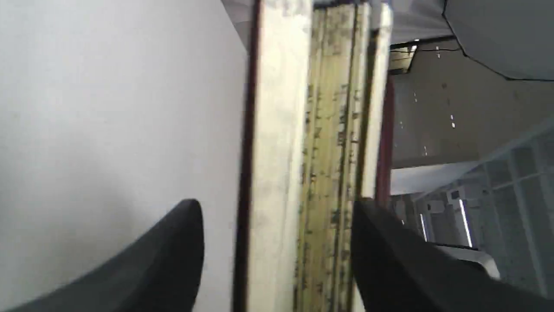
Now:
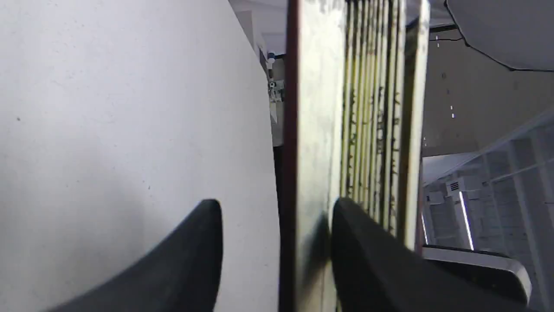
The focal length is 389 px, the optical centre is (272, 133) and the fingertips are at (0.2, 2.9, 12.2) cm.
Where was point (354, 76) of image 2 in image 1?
[321, 75]
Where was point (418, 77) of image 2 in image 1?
[376, 75]
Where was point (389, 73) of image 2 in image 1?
[351, 72]
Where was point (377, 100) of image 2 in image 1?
[340, 96]
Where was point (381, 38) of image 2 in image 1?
[346, 41]
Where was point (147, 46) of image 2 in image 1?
[142, 50]
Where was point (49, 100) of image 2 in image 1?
[47, 100]
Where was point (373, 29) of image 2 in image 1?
[339, 33]
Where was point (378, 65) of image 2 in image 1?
[342, 65]
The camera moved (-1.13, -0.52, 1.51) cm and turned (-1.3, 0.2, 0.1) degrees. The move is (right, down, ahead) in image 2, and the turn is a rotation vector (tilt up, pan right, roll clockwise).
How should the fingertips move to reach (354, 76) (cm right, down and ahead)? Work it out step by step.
Match in image 1: (321, 75)
Lens distortion: small
Without the rotation = (321, 75) rotated by (1.3, -0.2, -0.1) degrees = (320, 66)
Shift in x = 320 - 354 = -34 px
Pixels from centre = 320 - 272 = 48 px
Depth = (focal length × move right - pixels from centre × move ahead) / shift = (389 × (-1.13) - 48 × 1.51) / (-34) = (-439.57 - 72.48) / (-34) = -512.05 / (-34) = 15.1 cm
Right of the camera = (x - centre x) × depth / focal length = (354 - 272) × 15.1 / 389 = 3.2 cm
Down from the camera = (y - centre y) × depth / focal length = (76 - 133) × 15.1 / 389 = -2.2 cm
Offset = (right, down, depth) - fingertips = (3.2, -2.2, 15.1) - (0.2, 2.9, 12.2) = (3.0, -5.1, 2.9) cm
Between the fingers? no
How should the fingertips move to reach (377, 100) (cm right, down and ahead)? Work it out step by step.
Match in image 1: (340, 96)
Lens distortion: small
Without the rotation = (340, 96) rotated by (1.3, -0.2, -0.1) degrees = (339, 87)
Shift in x = 339 - 377 = -38 px
Pixels from centre = 339 - 272 = 67 px
Depth = (focal length × move right - pixels from centre × move ahead) / shift = (389 × (-1.13) - 67 × 1.51) / (-38) = (-439.57 - 101.17) / (-38) = -540.74 / (-38) = 14.2 cm
Right of the camera = (x - centre x) × depth / focal length = (377 - 272) × 14.2 / 389 = 3.8 cm
Down from the camera = (y - centre y) × depth / focal length = (100 - 133) × 14.2 / 389 = -1.2 cm
Offset = (right, down, depth) - fingertips = (3.8, -1.2, 14.2) - (0.2, 2.9, 12.2) = (3.6, -4.1, 2.0) cm
Between the fingers? no
